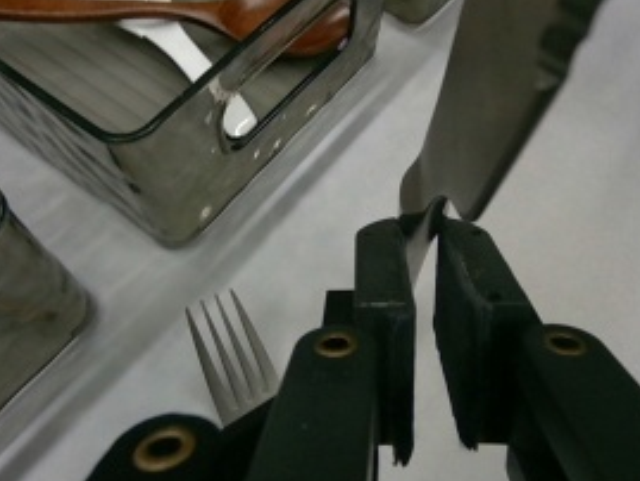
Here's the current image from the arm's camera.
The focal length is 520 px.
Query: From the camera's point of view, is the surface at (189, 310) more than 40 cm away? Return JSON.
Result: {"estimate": false}
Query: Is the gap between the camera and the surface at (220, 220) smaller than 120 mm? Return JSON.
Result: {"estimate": false}
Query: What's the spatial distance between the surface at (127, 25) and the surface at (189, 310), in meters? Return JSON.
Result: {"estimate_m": 0.141}
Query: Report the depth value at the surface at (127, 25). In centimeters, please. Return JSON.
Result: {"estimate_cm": 25.0}
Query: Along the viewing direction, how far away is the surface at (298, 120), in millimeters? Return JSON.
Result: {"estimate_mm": 236}
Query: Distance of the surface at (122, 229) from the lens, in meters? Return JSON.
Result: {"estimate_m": 0.221}
